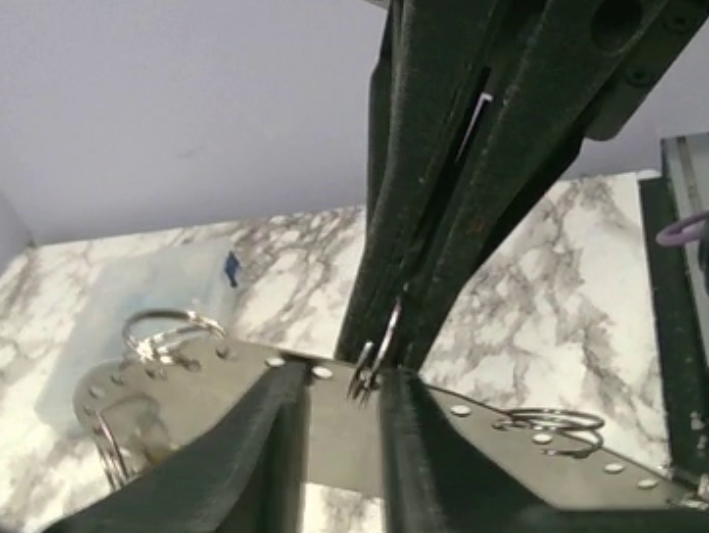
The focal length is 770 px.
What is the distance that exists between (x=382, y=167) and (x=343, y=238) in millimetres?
581

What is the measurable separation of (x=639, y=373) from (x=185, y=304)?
376 millimetres

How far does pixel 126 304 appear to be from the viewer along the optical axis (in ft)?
2.28

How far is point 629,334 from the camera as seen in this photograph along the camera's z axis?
547 millimetres

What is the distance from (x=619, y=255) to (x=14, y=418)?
535mm

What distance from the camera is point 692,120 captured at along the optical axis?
704 mm

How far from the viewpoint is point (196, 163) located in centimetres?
85.0

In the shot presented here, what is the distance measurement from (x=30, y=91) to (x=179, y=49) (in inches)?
7.48

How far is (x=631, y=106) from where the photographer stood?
0.17m

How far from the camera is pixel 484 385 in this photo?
547 millimetres

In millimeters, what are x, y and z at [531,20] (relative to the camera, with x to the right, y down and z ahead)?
(30, -41, 130)

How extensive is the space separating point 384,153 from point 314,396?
0.193ft

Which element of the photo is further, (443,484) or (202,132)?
(202,132)

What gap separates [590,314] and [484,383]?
0.10 meters

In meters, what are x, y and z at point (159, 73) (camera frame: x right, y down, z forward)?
(-0.198, -0.196, 0.793)

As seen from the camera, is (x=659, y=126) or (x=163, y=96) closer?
(x=659, y=126)

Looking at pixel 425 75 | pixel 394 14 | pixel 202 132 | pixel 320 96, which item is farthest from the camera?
pixel 202 132

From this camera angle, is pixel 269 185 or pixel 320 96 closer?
pixel 320 96

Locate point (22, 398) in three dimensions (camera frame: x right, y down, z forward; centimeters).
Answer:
(-29.9, 11.9, 69.5)

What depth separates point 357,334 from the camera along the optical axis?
15.0 centimetres

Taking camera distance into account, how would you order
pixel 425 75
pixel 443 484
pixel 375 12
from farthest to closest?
pixel 375 12 → pixel 425 75 → pixel 443 484

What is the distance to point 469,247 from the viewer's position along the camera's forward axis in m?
0.14

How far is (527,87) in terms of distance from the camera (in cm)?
13.0
